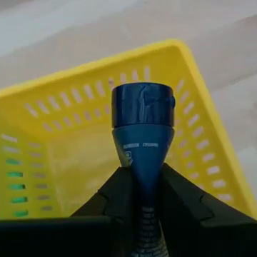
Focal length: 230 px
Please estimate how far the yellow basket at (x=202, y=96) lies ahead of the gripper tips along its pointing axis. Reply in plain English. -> Measured along the approach axis, the fingertips are short of the yellow basket at (x=202, y=96) by 1.3 cm.
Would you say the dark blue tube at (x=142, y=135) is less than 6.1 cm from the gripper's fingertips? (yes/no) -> yes
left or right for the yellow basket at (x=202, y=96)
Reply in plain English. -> The side of the gripper that the yellow basket at (x=202, y=96) is on is the right.
